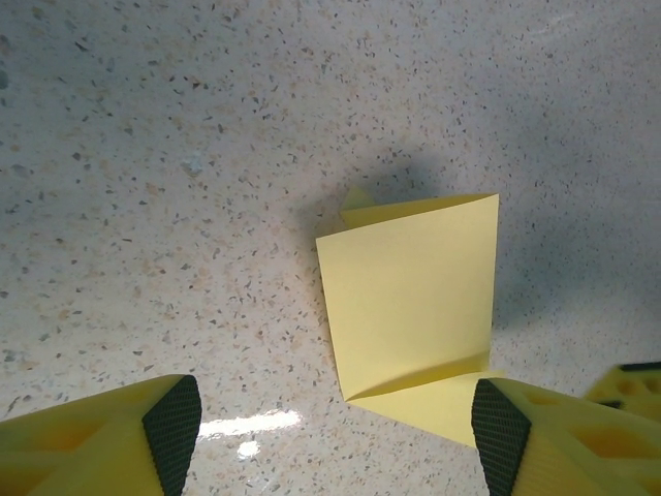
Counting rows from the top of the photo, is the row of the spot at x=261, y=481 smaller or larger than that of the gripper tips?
Larger

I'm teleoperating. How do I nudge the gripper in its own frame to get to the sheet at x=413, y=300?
3.8 cm to the right; 4.2 cm down; 10.1 cm forward

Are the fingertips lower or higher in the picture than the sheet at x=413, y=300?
Lower

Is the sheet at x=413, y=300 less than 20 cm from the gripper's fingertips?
Yes

